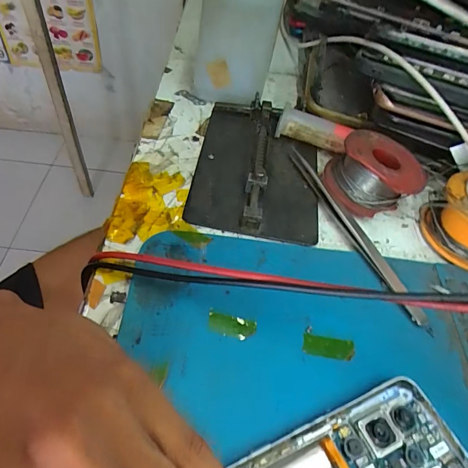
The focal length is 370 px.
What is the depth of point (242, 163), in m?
0.232
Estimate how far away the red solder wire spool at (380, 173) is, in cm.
22.6
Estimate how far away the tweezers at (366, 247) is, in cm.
21.8
